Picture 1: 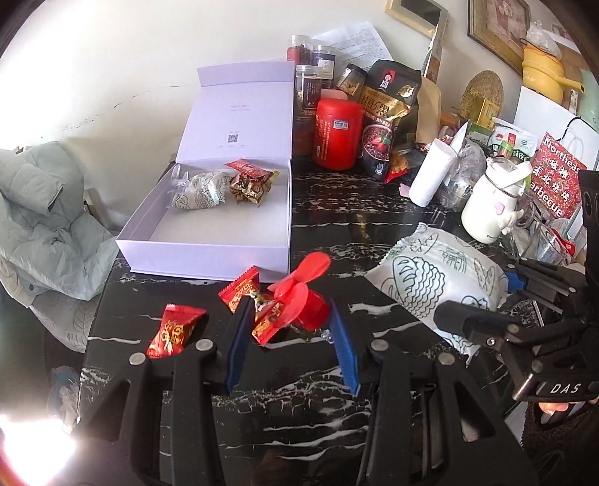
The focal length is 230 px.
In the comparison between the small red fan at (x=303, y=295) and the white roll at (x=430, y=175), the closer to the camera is the small red fan.
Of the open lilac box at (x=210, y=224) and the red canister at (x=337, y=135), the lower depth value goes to the open lilac box.
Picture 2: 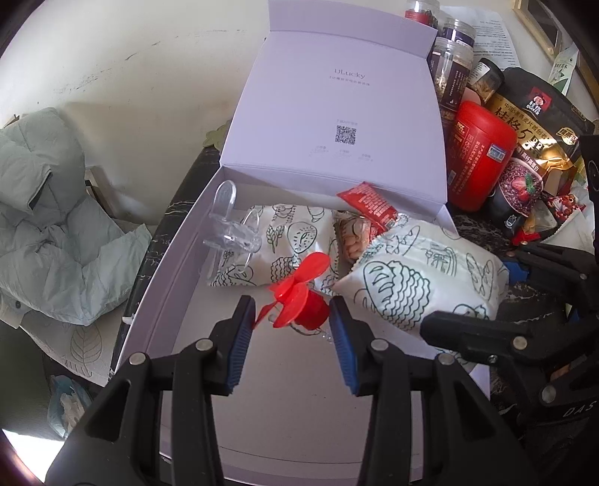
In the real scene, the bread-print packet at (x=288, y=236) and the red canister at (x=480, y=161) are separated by 27.4 cm, point to point.
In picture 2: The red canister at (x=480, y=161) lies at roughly 21.4 cm from the camera.
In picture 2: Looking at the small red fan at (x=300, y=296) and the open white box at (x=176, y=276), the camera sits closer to the small red fan.
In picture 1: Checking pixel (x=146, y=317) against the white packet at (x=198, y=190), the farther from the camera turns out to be the white packet at (x=198, y=190).
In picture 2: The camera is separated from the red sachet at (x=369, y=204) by 16.8 cm.
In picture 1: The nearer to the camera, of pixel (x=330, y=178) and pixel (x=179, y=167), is pixel (x=179, y=167).
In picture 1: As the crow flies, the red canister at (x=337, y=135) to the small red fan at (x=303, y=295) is 41.8 cm.
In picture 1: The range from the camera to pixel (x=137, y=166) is 61.7 cm.
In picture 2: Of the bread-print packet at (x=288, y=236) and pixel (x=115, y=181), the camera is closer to the bread-print packet at (x=288, y=236).
